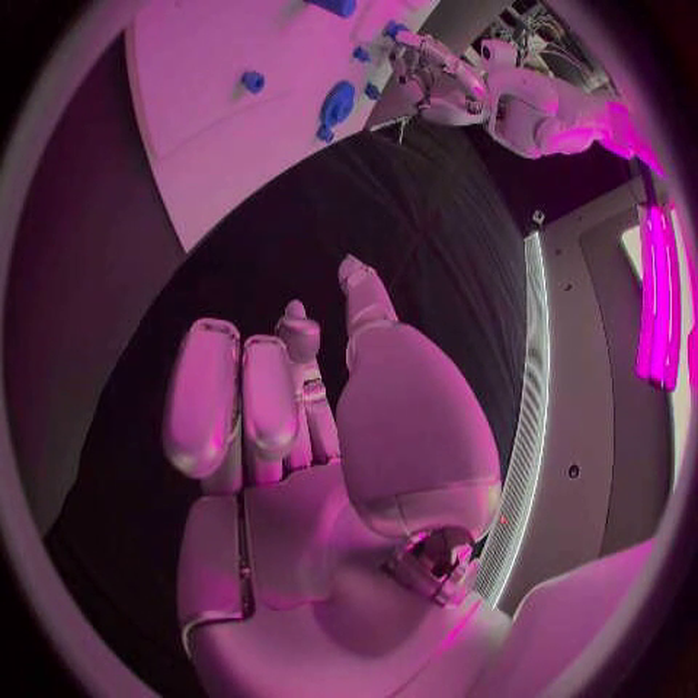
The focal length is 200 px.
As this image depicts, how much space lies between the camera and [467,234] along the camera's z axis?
3.723 feet

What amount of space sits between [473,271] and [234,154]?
4.482 feet

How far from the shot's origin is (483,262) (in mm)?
1176

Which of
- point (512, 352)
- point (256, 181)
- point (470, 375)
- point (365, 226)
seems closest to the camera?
point (256, 181)

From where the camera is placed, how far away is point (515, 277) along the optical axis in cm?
147.5

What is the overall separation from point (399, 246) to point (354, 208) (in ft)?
0.776

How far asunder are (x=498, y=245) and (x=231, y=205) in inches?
82.27

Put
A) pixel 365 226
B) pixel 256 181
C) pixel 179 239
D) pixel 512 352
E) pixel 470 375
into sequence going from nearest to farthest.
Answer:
pixel 179 239
pixel 256 181
pixel 365 226
pixel 470 375
pixel 512 352

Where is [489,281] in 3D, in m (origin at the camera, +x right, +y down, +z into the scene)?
(1.067, -0.395, 1.168)

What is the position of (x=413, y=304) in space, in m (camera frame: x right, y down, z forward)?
(0.295, -0.149, 0.790)

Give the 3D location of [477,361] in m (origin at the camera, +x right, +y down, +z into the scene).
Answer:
(0.765, 0.059, 0.964)

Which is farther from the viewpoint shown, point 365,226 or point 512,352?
point 512,352

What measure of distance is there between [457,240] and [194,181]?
1.337 m

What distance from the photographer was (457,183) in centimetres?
124.9

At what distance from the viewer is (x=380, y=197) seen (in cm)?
79.1

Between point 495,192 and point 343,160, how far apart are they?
95.41 inches

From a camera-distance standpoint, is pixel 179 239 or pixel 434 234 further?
pixel 434 234

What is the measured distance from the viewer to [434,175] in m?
1.091

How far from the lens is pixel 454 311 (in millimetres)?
925

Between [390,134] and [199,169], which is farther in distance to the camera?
[390,134]

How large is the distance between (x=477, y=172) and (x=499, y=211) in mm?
455

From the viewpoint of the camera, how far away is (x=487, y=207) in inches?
58.44

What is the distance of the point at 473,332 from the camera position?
3.219 ft
